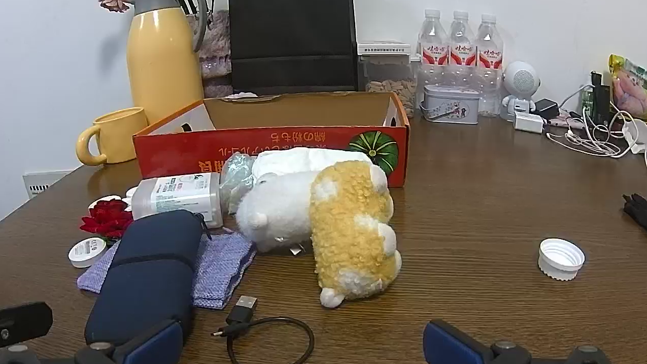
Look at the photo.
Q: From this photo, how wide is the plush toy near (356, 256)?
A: 2.0 in
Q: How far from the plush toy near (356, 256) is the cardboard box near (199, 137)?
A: 10.3 in
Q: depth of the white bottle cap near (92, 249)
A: 12.4 in
